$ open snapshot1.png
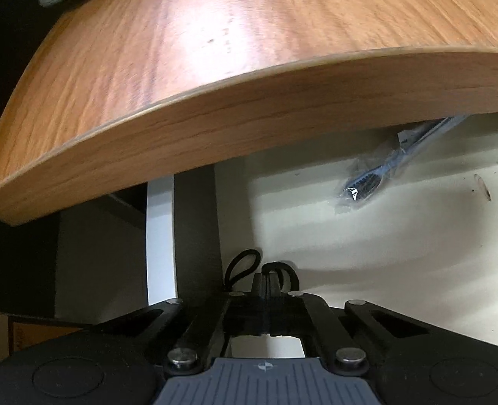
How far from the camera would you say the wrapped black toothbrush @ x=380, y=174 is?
186 millimetres.
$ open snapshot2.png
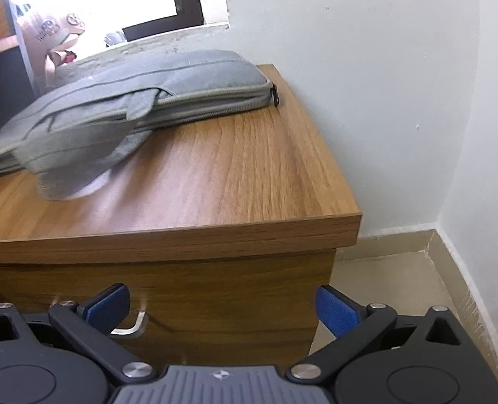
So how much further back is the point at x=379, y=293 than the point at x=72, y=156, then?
553 millimetres.
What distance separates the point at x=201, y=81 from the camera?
267 millimetres.
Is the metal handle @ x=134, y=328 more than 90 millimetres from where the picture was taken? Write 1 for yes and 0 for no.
1
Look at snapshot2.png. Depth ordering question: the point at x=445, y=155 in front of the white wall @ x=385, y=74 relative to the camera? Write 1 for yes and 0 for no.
0
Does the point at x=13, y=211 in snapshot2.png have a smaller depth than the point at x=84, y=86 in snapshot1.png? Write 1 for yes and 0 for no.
0
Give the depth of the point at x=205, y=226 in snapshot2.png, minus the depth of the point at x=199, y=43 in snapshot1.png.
73 millimetres.
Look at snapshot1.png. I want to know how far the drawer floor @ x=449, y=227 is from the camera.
168 millimetres.
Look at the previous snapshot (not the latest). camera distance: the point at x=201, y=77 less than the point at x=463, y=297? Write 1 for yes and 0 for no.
1
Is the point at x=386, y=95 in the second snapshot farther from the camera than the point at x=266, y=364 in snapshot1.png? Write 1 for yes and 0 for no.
1
